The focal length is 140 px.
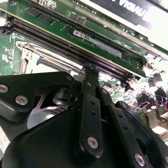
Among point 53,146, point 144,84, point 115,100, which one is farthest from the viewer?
point 115,100

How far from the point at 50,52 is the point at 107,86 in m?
0.079

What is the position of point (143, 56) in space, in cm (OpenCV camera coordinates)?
(6.0, -2.8, 14.4)

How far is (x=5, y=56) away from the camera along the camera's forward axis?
172mm

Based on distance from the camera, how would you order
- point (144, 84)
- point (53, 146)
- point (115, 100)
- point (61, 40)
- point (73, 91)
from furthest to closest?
point (115, 100) → point (144, 84) → point (61, 40) → point (73, 91) → point (53, 146)

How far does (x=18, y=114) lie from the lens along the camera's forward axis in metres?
0.066

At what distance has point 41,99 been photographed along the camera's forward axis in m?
0.095

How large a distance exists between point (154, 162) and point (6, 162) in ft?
0.254

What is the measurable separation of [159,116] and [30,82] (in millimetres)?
170

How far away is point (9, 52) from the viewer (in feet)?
0.552

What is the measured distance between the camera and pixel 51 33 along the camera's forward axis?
0.106 m

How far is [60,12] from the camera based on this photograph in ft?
0.414

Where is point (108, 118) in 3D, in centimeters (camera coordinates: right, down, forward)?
(1.6, 2.3, 9.5)

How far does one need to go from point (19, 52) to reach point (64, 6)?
8.1cm

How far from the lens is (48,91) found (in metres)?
0.097

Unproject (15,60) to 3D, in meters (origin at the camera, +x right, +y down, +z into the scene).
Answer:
(-0.088, -0.030, 0.175)

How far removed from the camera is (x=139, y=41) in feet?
0.202

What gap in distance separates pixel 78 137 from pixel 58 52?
0.111 metres

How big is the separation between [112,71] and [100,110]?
0.066 m

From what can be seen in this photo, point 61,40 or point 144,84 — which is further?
point 144,84

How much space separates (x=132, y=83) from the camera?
14.9cm

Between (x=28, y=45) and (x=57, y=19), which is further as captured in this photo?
(x=28, y=45)

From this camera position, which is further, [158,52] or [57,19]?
[57,19]
